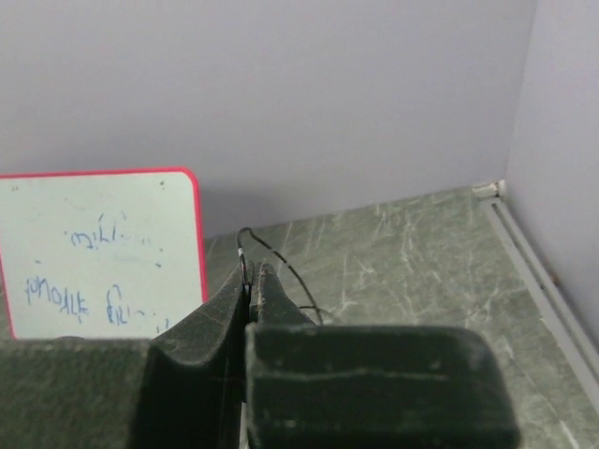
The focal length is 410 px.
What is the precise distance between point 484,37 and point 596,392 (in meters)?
0.461

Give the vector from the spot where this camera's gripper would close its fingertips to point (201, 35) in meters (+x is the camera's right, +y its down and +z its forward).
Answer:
(-0.115, -0.271, 0.382)

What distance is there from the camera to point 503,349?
54.0 cm

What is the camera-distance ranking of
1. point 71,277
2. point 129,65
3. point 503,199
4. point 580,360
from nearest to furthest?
point 580,360 → point 129,65 → point 71,277 → point 503,199

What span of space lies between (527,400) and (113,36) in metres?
0.691

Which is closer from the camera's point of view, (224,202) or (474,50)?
(474,50)

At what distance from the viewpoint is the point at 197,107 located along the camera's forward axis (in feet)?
1.977

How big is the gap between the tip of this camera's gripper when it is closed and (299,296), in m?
0.518

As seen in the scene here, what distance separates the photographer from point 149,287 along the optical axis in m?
0.548

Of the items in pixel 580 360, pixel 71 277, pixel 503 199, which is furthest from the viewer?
pixel 503 199

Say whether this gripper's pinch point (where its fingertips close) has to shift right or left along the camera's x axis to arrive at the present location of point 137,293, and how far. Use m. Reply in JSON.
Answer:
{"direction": "left", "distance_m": 0.213}

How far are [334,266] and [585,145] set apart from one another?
1.226ft

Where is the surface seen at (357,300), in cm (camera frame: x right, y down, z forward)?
(8.8, 11.7, 63.1)

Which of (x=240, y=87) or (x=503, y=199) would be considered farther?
(x=503, y=199)

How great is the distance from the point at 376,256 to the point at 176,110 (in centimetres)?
39.4

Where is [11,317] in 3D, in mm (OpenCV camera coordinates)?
(-503, 163, 671)

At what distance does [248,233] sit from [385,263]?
26.5 centimetres

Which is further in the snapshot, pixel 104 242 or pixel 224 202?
pixel 224 202

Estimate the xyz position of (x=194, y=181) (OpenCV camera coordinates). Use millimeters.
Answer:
(-131, -53, 495)

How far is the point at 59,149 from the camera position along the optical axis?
634 millimetres

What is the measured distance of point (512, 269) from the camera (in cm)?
61.4

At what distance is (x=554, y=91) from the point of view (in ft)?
1.755

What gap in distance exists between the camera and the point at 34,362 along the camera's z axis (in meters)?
0.031

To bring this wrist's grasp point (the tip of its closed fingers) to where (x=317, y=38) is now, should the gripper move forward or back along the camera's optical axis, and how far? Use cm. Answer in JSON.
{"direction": "forward", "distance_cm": 39.8}

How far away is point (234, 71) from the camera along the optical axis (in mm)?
570

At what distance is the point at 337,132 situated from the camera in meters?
0.652

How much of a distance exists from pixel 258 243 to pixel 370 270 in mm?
214
